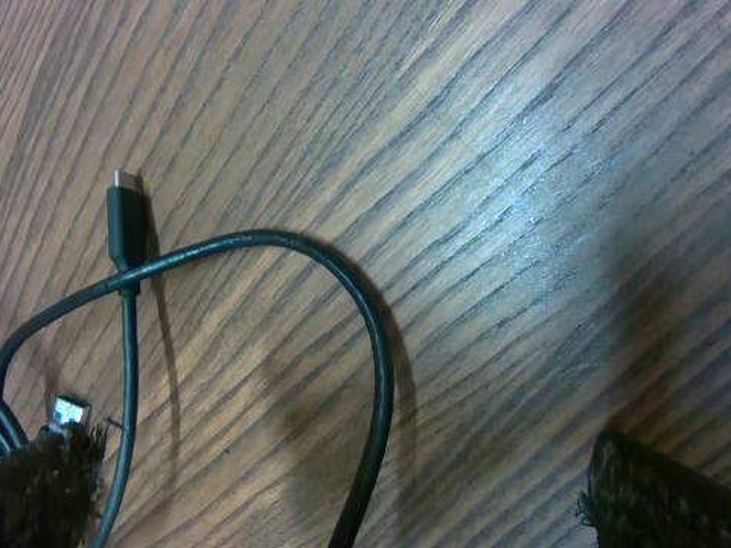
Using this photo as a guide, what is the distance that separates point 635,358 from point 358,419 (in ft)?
0.23

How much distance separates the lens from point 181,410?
162mm

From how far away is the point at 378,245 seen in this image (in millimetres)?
130

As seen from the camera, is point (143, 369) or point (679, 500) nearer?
point (679, 500)

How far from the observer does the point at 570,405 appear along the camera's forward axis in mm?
113

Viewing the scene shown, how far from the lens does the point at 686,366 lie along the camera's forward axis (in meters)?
0.10

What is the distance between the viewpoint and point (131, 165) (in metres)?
0.17

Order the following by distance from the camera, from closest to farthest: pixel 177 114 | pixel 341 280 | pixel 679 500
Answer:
1. pixel 679 500
2. pixel 341 280
3. pixel 177 114

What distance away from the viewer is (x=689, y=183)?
0.10 metres

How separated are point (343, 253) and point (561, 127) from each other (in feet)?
0.20

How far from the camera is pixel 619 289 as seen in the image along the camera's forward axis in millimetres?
108

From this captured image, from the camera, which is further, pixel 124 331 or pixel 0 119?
pixel 0 119

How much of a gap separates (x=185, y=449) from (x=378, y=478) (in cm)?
7.0

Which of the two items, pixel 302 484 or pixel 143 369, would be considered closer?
pixel 302 484

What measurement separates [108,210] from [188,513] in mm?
104

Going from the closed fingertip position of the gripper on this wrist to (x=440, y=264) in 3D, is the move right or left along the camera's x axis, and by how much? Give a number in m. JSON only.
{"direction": "right", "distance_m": 0.021}

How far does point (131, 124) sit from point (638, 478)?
17.1 cm

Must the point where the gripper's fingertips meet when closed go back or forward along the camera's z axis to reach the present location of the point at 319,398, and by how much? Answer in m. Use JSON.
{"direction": "forward", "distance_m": 0.045}

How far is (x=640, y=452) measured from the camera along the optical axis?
0.271 ft

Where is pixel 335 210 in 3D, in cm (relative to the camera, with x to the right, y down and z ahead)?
(-0.8, -1.7, 13.4)

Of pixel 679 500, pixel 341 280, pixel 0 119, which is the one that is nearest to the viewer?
pixel 679 500

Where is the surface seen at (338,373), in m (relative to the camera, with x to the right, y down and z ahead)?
(-0.008, 0.028, 0.137)

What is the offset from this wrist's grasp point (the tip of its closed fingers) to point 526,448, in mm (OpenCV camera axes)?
(41, 7, 23)

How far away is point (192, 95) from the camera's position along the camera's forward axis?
152 millimetres

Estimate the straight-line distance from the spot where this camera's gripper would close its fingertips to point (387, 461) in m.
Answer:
0.04

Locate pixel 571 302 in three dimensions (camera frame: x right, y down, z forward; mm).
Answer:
(46, 6, 112)

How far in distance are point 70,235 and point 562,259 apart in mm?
169
